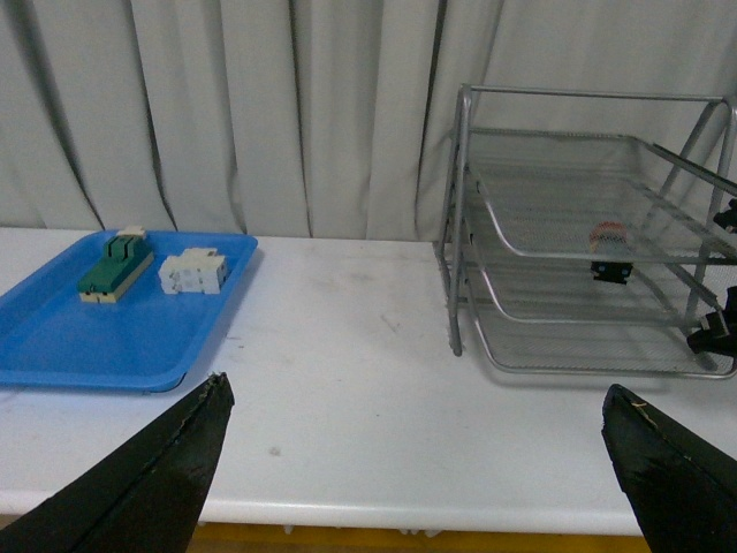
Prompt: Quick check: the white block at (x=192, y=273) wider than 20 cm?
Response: nope

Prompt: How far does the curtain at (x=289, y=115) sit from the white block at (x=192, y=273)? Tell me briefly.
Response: Roughly 25.1 cm in a straight line.

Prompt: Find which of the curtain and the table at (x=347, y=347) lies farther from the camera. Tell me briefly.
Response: The curtain.

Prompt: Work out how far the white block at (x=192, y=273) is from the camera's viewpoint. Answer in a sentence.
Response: I'd say 60.5 cm.

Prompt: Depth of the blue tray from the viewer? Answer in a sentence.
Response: It's roughly 53.2 cm from the lens.

